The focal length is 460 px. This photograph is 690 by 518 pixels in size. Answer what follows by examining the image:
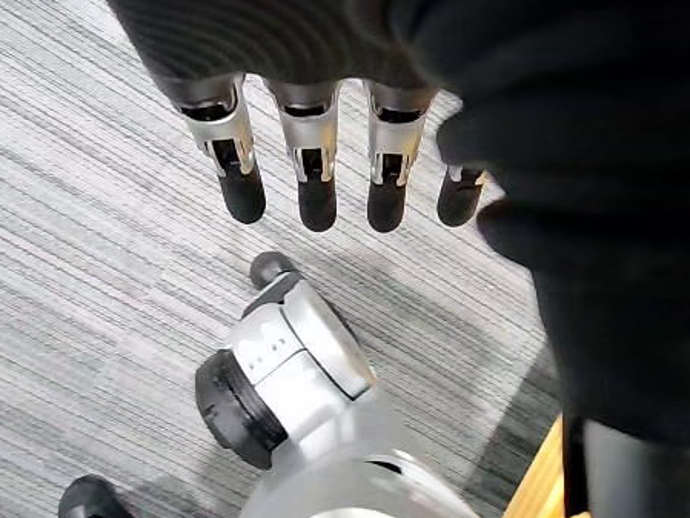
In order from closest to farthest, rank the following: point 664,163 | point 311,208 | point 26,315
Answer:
point 664,163 < point 311,208 < point 26,315

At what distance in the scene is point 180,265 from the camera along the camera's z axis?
0.59m

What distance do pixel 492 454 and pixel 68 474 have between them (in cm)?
54.1

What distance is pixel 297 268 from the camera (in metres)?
0.60

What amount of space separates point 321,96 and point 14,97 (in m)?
0.62

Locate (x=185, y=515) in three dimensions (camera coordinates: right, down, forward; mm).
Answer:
(-199, 320, 566)

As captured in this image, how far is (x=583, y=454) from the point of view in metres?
0.07

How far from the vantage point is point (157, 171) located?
0.60 m

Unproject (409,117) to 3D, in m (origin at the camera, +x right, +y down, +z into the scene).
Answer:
(0.018, -0.039, 0.132)

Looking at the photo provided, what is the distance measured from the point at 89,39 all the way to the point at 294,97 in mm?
609

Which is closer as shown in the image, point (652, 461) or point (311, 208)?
point (652, 461)

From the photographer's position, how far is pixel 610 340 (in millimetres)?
56

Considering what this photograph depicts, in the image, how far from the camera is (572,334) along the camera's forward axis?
0.06 meters

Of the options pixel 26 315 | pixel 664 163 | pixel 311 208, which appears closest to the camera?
pixel 664 163

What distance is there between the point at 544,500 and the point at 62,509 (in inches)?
21.09

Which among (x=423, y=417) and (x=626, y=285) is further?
(x=423, y=417)

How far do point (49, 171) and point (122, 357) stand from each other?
0.24 m

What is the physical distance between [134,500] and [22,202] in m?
0.38

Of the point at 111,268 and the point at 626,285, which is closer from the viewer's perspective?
the point at 626,285

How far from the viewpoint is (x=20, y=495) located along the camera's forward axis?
544 millimetres

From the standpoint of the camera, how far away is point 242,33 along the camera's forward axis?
78 millimetres

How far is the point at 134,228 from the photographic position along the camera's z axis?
587mm

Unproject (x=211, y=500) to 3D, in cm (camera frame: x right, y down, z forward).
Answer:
(-16.8, 30.4, 57.2)
